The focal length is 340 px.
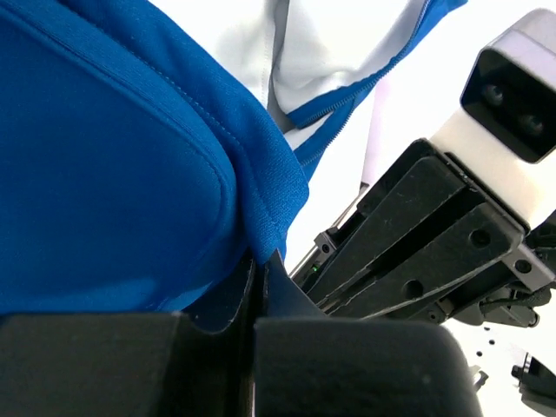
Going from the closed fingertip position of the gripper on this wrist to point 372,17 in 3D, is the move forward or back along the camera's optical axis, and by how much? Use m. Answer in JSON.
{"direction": "forward", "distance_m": 0.127}

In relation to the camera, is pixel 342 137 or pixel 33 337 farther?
pixel 342 137

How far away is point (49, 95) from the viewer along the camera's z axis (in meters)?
0.110

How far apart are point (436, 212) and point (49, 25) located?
150mm

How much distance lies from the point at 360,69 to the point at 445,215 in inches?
7.84

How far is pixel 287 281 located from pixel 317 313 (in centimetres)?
2.5

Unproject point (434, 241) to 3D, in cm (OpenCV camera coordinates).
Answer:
(6.1, 1.2, 13.1)

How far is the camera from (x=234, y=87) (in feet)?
0.399

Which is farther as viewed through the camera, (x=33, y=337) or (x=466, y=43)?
(x=466, y=43)

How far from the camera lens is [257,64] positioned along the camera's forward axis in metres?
0.306

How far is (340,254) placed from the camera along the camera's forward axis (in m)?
0.150

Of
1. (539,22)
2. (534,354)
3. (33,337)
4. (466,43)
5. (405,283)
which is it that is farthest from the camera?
(466,43)

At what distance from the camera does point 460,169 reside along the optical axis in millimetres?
134

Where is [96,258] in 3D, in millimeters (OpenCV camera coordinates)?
(-72, 19, 136)

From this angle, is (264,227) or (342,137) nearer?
(264,227)

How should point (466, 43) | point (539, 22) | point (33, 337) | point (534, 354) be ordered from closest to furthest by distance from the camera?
point (33, 337)
point (539, 22)
point (534, 354)
point (466, 43)

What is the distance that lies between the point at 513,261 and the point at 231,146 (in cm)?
12.0

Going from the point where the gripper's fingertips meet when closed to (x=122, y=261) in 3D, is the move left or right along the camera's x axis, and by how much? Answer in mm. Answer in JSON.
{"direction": "left", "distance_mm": 57}

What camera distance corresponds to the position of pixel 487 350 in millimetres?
434

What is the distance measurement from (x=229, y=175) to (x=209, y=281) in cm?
4.8

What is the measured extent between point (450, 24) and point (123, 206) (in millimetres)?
602

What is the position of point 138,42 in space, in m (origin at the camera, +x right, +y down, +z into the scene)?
(-0.047, -0.058, 0.115)

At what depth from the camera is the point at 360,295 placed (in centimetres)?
14.6

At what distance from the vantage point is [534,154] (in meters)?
0.127

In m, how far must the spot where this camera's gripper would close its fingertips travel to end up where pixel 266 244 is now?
0.027

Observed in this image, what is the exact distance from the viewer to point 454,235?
12.8 centimetres

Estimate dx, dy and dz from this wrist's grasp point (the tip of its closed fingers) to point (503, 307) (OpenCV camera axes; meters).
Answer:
(0.169, 0.052, 0.092)
